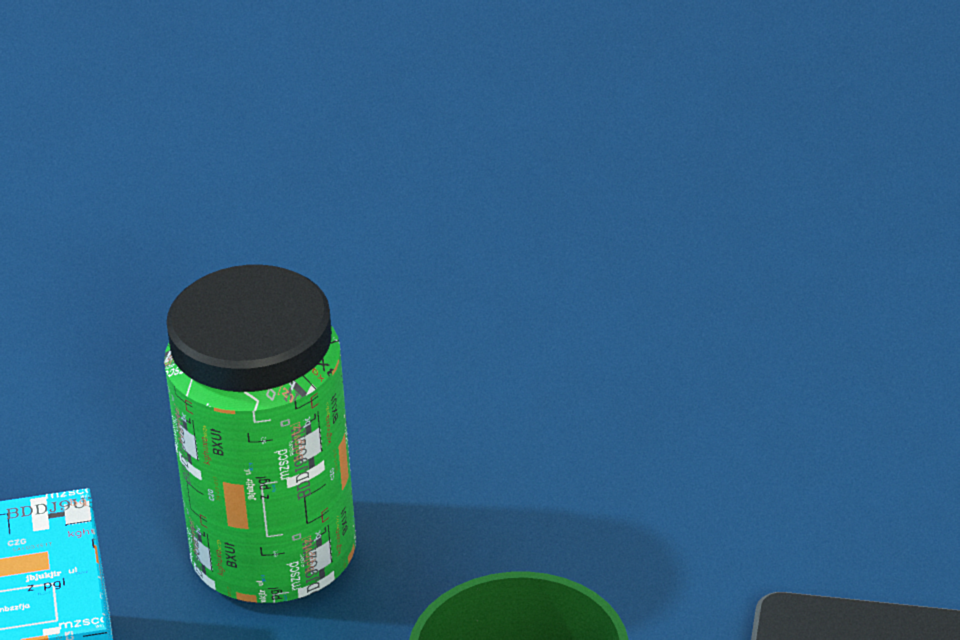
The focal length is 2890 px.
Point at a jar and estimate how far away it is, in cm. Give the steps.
Position in the image: (260, 433)
Endpoints: (240, 265), (284, 600)
Apparent size = √((284 − 240)² + (600 − 265)²) = 338 px
Physical size ≈ 13.2 cm
Depth = focal length × physical size ÷ apparent size = 2890 × 13.2 ÷ 338 = 112.9 cm
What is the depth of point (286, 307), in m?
1.07
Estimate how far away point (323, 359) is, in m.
1.07
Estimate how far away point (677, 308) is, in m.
1.25
